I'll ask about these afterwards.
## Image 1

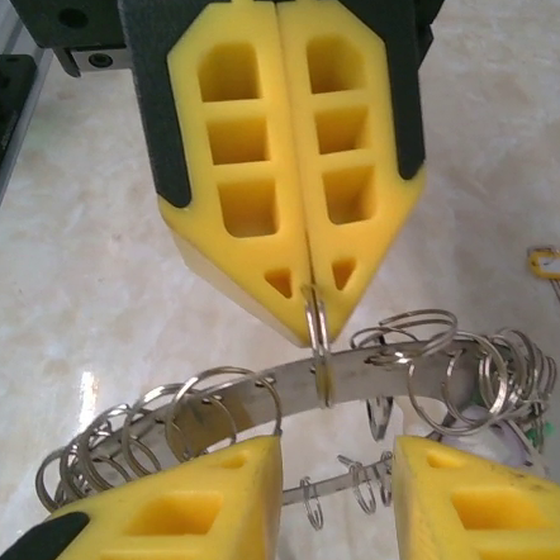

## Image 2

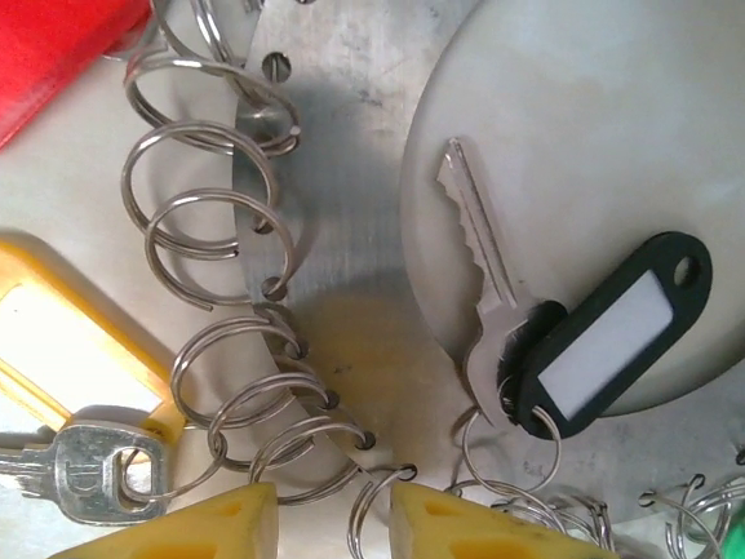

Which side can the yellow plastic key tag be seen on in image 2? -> left
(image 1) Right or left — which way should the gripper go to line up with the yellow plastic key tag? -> right
